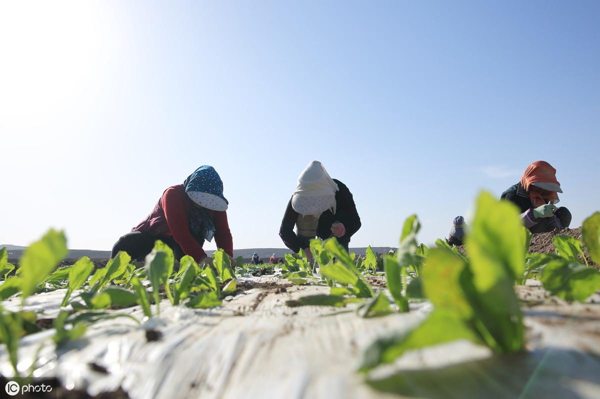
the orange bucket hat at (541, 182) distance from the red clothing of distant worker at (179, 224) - 2.13 meters
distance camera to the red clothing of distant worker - 2.52 meters
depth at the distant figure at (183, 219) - 2.54 meters
